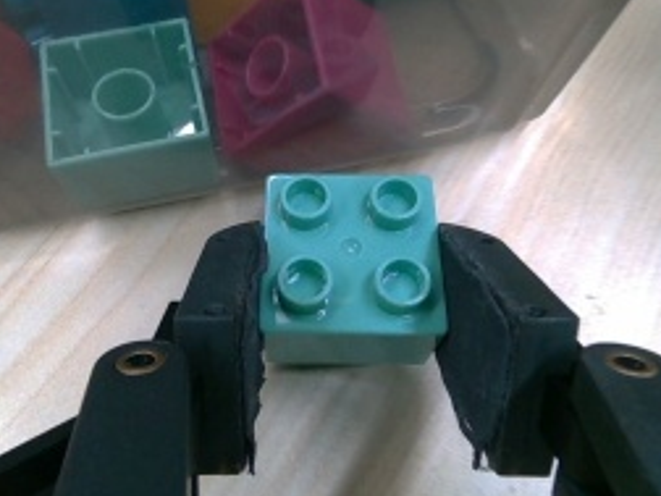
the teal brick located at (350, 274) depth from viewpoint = 9.0 cm
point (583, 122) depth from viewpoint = 15.1 cm
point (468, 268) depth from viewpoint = 8.3 cm
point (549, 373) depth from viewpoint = 7.2 cm
